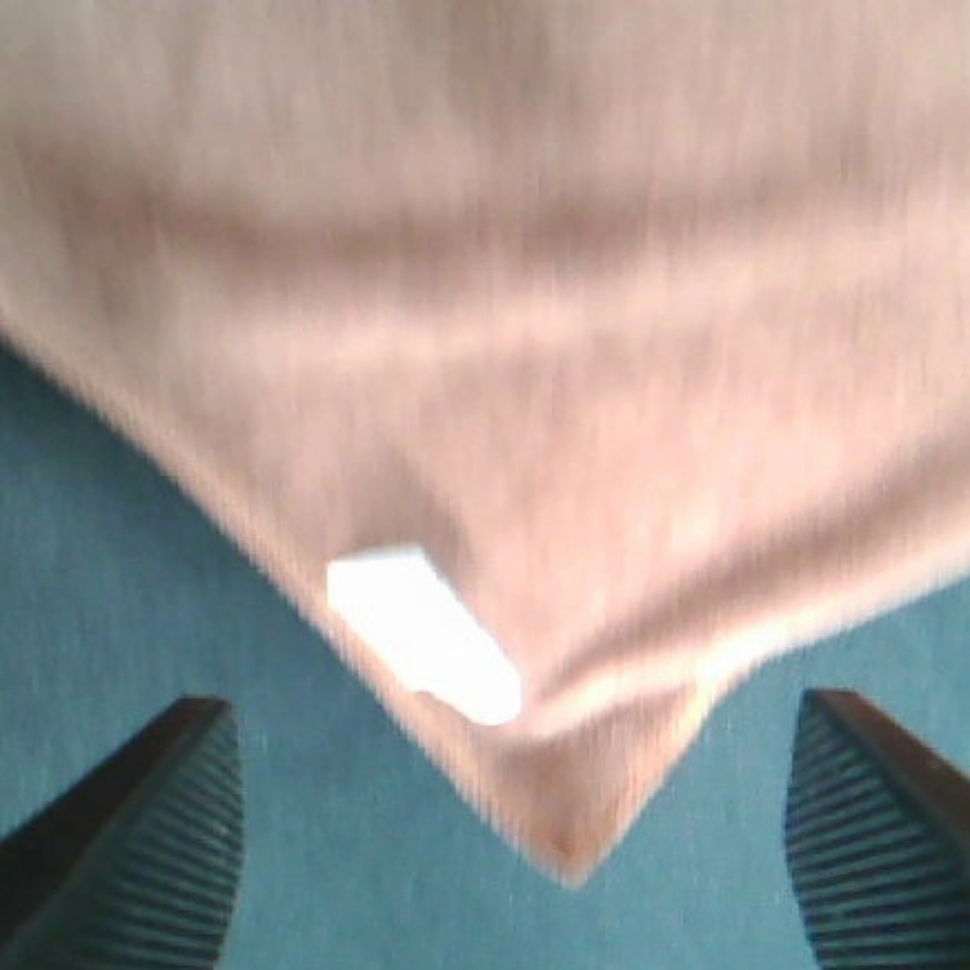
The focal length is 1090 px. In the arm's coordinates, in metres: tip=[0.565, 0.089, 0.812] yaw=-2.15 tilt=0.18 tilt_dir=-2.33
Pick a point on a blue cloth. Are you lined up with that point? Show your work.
Blue cloth: at (18, 590)
Going straight down, the gripper lands at: (425, 486)
Offset right in the picture: about -0.070 m
Offset up in the picture: about -0.016 m
Picture right, in the arm's axes = (cos(yaw), sin(yaw)) = (cos(-2.15), sin(-2.15)) = (-0.547, -0.837)
Picture up, in the arm's axes = (-sin(yaw), cos(yaw)) = (0.837, -0.547)
Move = offset right * picture right + offset up * picture up = -0.070 * (-0.547, -0.837) + (-0.016) * (0.837, -0.547) = (0.025, 0.067) m
Target = tip + move = (0.565, 0.089) + (0.025, 0.067) = (0.590, 0.156) m
Length of the move = sqrt(0.025^2 + 0.067^2) = 0.072 m
Lined up (within 0.02 m)? 0.072 >= 0.02, so no
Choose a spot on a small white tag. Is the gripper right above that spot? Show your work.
Small white tag: at (390, 595)
Going straight down, the gripper lands at: (425, 486)
Offset right in the picture: about -0.007 m
Offset up in the picture: about -0.021 m
Picture right, in the arm's axes = (cos(yaw), sin(yaw)) = (cos(-2.15), sin(-2.15)) = (-0.547, -0.837)
Picture up, in the arm's axes = (-sin(yaw), cos(yaw)) = (0.837, -0.547)
Move = offset right * picture right + offset up * picture up = -0.007 * (-0.547, -0.837) + (-0.021) * (0.837, -0.547) = (-0.014, 0.017) m
Target = tip + move = (0.565, 0.089) + (-0.014, 0.017) = (0.551, 0.106) m
Length of the move = sqrt((-0.014)^2 + 0.017^2) = 0.022 m
Lined up (within 0.02 m)? 0.022 >= 0.02, so no
